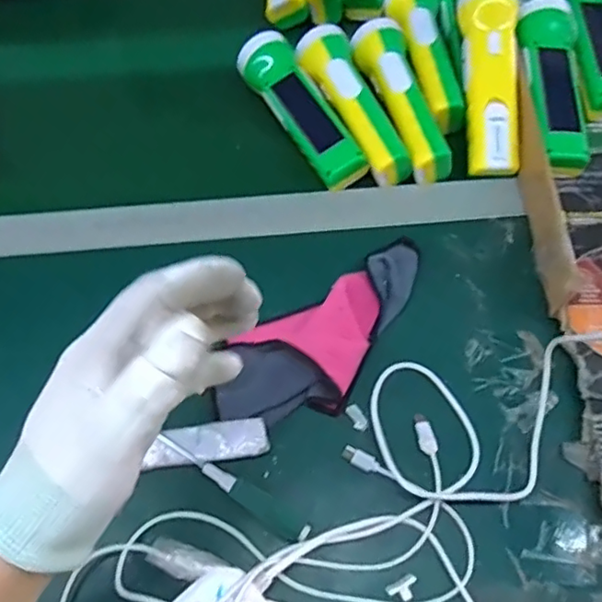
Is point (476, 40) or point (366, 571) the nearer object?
point (366, 571)

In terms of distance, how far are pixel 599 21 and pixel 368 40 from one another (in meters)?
0.218

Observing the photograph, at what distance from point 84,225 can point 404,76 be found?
12.48 inches

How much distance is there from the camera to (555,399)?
17.23 inches

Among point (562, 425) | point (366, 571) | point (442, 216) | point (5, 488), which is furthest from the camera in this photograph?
point (442, 216)

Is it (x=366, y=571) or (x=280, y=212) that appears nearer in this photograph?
(x=366, y=571)

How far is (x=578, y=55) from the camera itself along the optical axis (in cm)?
53.8

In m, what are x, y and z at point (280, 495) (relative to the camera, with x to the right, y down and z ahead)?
(-0.014, 0.135, 0.417)

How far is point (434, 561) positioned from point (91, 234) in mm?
384

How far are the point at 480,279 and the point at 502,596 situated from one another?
0.758 ft

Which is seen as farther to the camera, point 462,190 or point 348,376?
point 462,190

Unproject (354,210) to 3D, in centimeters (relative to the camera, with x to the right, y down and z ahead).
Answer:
(4.7, -7.9, 52.2)

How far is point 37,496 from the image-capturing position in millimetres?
239

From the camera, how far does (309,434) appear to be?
43.2cm

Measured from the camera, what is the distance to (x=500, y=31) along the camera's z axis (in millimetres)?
533

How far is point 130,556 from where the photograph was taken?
396mm

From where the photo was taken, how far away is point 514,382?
0.450 m

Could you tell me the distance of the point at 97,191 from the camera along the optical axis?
75.2 cm

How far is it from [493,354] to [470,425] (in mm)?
60

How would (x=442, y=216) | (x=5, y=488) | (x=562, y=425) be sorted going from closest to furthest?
(x=5, y=488)
(x=562, y=425)
(x=442, y=216)

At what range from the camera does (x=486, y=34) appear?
0.529 meters

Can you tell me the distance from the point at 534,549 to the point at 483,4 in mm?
448

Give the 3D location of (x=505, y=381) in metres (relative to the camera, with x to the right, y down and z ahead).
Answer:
(0.153, 0.060, 0.450)
